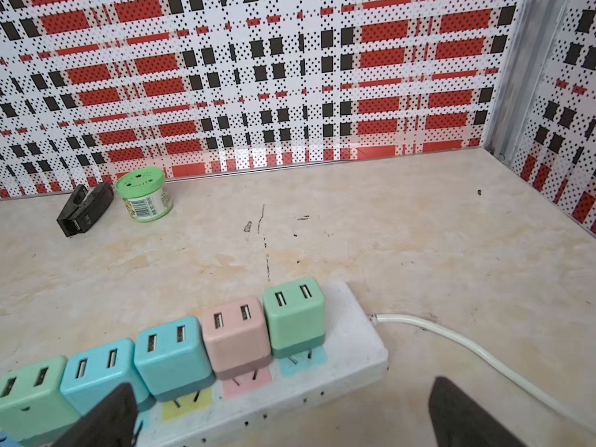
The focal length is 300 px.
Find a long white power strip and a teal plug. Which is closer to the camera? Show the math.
Long white power strip: at (304, 379), depth ≈ 20.4 cm
Teal plug: at (172, 361), depth ≈ 18.2 cm
Depths: 18.2 < 20.4
Answer: teal plug
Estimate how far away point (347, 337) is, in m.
0.223
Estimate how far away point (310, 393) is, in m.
0.202
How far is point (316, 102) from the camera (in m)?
0.515
